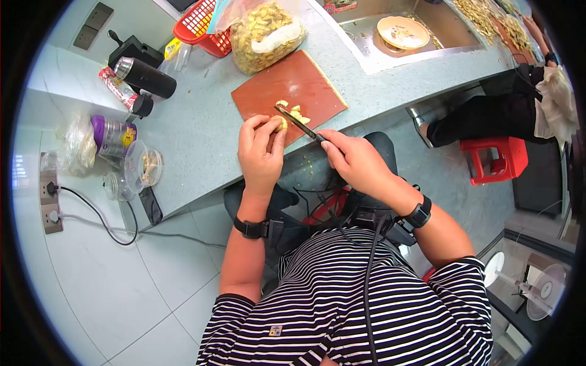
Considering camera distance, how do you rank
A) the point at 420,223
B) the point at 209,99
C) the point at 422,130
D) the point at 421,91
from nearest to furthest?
1. the point at 420,223
2. the point at 421,91
3. the point at 209,99
4. the point at 422,130

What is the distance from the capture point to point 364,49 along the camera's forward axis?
577mm

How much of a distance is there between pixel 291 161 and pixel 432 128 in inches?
37.37

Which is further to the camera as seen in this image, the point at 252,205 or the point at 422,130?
the point at 422,130

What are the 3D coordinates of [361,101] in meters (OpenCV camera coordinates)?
(0.132, -0.162, 0.361)

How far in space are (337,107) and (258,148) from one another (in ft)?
0.603

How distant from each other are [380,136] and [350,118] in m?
0.287

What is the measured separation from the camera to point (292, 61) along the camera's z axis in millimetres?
370

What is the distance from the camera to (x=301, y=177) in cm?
116.1

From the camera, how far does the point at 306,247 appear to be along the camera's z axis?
43.5 centimetres

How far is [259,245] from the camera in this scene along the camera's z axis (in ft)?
1.242

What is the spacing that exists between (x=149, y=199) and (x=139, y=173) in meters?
0.239

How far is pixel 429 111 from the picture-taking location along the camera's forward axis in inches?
39.82

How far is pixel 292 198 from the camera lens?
1079 mm

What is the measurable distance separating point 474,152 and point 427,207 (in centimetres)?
145.5

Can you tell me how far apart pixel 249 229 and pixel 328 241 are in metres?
0.177

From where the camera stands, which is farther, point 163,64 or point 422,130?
point 422,130

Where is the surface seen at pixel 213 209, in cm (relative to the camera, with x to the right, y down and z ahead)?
(-45.6, 16.9, 92.5)

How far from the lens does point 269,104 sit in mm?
380

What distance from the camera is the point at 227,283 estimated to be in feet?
1.119

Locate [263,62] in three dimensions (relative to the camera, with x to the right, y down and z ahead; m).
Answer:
(-0.077, -0.248, 0.344)

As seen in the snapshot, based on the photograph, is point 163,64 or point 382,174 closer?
point 382,174

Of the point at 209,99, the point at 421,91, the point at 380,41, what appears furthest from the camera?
the point at 380,41
